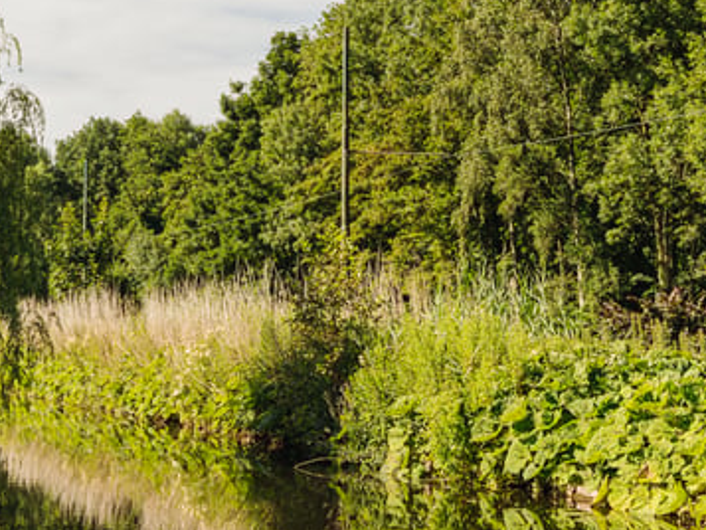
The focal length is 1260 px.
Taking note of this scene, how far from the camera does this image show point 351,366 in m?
17.9

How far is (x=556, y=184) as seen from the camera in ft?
116

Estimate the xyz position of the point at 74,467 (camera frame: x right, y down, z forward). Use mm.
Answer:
(-3819, 2775, 16975)

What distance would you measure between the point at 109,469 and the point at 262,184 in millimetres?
35083

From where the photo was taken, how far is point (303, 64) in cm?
5255

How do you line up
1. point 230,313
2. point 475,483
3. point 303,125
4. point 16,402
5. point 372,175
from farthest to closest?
point 303,125
point 372,175
point 16,402
point 230,313
point 475,483

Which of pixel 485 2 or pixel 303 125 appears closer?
pixel 485 2

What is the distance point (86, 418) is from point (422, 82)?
2217 cm

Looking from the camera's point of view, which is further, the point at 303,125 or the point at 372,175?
the point at 303,125

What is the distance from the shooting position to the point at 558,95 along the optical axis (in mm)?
36123

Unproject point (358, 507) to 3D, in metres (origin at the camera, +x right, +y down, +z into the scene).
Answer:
(0.06, 2.62, 13.47)

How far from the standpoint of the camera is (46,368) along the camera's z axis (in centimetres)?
2906

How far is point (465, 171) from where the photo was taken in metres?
34.2

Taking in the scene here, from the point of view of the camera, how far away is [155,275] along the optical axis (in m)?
54.6

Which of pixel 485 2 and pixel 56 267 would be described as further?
pixel 56 267

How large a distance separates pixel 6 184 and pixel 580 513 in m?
7.23

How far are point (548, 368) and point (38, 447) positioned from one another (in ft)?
30.0

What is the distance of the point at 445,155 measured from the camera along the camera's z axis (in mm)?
39056

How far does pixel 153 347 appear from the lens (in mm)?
23850

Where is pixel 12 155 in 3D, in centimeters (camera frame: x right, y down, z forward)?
(-389, -126, 1430)

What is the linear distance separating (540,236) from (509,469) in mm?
21698

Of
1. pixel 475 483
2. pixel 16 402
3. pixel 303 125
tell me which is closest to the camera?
pixel 475 483

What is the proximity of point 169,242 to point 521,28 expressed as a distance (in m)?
26.6
